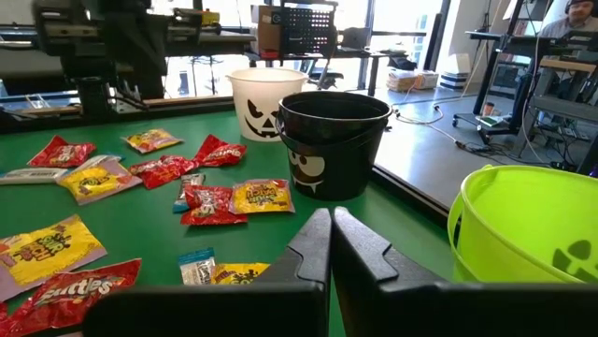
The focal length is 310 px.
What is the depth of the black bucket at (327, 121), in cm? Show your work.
True size: about 12.4 cm
Edge pixels: (283, 118), (387, 118)
Size in pixels = 387 - 283 = 104 px
Depth = focal length * true size / size in pixels = 310 * 12.4 / 104 = 37.0 cm
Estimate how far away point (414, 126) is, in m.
3.491
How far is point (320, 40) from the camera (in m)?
2.341
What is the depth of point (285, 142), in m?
0.384
